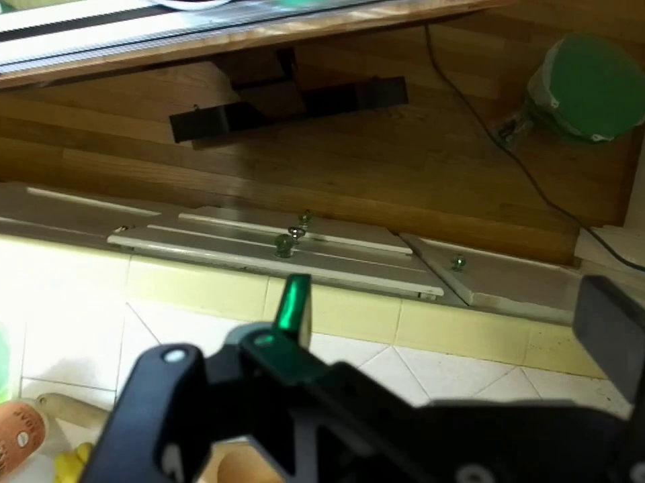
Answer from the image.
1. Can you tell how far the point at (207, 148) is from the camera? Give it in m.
About 1.44 meters.
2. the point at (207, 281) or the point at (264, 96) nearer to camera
The nearer one is the point at (207, 281).
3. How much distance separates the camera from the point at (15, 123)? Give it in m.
1.45 meters, roughly.
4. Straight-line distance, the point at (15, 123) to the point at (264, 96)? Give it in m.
Close to 0.95 meters.
